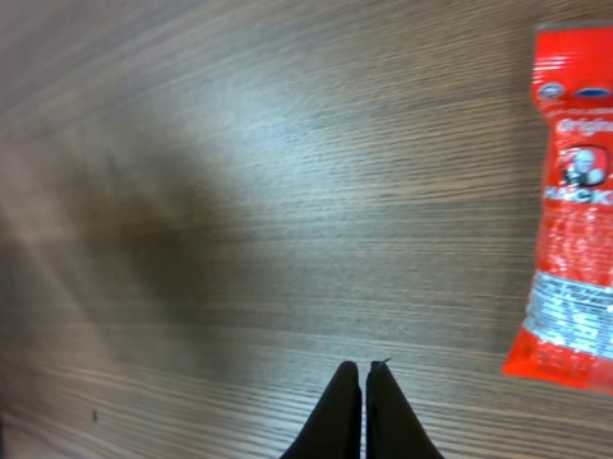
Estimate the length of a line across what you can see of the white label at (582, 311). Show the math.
Physical span ≈ 2.8 cm
Edge pixels: (574, 349), (588, 285)
Span in pixels = √((588 − 574)² + (349 − 285)²) = 66 px
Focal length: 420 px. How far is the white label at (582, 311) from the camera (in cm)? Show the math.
Distance from the camera = focal length × physical span / span in pixels = 420 × 2.8 / 66 = 17.8 cm
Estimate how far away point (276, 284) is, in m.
0.287
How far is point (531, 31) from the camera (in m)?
0.195
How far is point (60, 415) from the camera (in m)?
0.452
